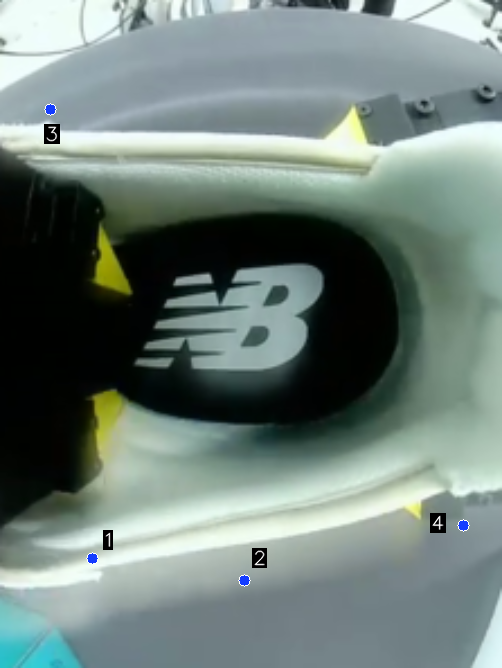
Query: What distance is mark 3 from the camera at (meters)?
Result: 0.146 metres
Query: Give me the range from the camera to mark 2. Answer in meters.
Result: 0.124 metres
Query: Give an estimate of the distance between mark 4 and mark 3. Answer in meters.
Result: 0.345 metres
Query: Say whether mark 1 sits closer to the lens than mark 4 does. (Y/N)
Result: Y
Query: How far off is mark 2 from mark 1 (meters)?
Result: 0.100 metres
